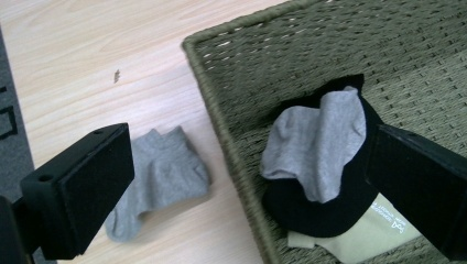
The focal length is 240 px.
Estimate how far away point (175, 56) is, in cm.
27.6
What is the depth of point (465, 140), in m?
0.25
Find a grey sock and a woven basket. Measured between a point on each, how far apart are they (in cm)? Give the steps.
Grey sock: at (316, 135), depth ≈ 18.9 cm
Woven basket: at (267, 57), depth ≈ 20.4 cm
Difference in the image plane ≈ 7.6 cm
Depth difference = 20.4 − 18.9 = 1.5 cm
Straight-line distance = √(difference in the image plane² + depth difference²) = √(7.6² + 1.5²) = 7.7 cm
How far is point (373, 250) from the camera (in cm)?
21.6
